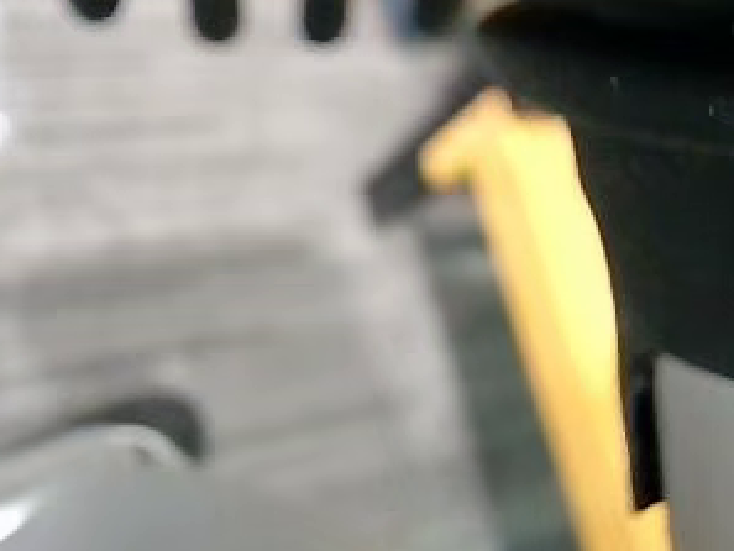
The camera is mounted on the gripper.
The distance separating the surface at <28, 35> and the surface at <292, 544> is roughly 50.5 centimetres.
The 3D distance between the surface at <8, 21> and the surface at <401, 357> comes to 39.3 centimetres.
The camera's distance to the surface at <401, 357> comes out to 58.1 centimetres.
